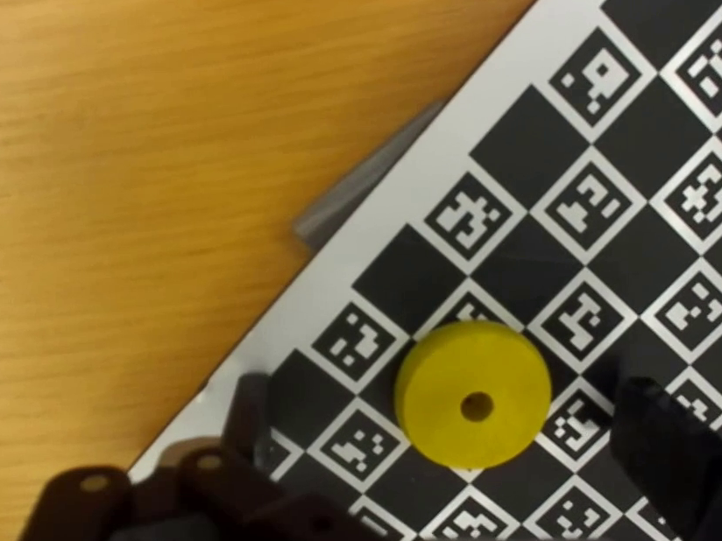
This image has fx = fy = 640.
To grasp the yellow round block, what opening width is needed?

37 mm.

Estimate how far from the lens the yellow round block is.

150 mm.

